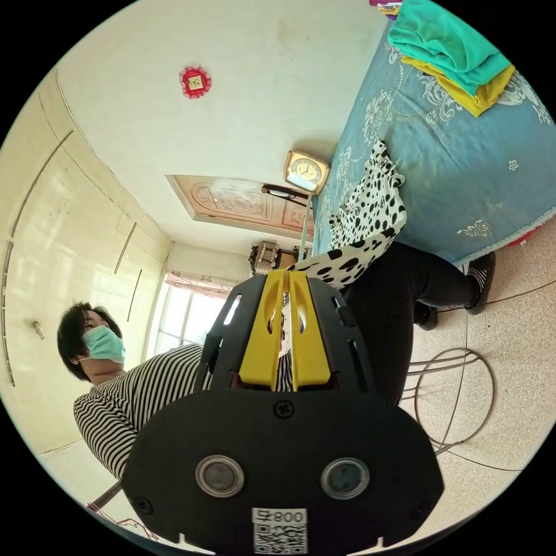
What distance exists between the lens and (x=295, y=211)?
232.8 cm

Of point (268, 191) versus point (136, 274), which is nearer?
point (268, 191)

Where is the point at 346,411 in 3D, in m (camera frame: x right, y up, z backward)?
(0.021, -0.043, -0.043)

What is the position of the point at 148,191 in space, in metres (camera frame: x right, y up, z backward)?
(-2.098, 1.375, -2.141)

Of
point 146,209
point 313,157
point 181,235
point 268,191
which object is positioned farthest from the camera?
point 181,235

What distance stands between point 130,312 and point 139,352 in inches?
45.39

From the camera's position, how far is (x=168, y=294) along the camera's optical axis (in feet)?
12.991

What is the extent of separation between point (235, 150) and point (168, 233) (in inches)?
123.23

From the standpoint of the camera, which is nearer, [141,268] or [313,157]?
[313,157]

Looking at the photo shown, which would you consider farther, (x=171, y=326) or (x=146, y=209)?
(x=171, y=326)

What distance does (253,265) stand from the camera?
3175mm

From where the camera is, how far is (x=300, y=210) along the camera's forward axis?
2283 millimetres

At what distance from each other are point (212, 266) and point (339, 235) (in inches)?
137.67

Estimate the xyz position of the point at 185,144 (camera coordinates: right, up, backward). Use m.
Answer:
(-0.966, 1.363, -1.326)

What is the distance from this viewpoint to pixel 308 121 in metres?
1.010

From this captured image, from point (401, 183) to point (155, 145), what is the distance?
229.0 cm

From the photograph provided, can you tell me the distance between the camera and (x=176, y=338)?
3.790 metres

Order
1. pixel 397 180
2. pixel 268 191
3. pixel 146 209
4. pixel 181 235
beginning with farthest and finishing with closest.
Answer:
pixel 181 235
pixel 146 209
pixel 268 191
pixel 397 180

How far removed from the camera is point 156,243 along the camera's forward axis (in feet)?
11.100

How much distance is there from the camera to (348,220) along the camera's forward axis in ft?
2.565

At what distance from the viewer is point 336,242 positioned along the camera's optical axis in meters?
0.900

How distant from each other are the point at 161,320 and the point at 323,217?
4474 mm

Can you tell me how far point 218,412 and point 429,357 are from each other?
1.153 m
